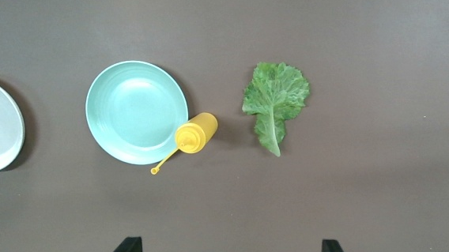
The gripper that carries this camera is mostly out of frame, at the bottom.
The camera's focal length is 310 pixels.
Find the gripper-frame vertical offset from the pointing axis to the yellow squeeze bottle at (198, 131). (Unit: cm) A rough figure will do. Up 3 cm.
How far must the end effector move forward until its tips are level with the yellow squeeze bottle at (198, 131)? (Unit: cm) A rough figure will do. 30 cm.
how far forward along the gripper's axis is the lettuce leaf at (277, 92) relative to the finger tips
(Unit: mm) 418 mm.
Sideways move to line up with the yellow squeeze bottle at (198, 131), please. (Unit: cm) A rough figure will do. Left 7 cm.
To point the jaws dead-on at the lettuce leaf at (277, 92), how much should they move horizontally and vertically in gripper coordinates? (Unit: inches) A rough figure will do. Right 2 in, then up 4 in.
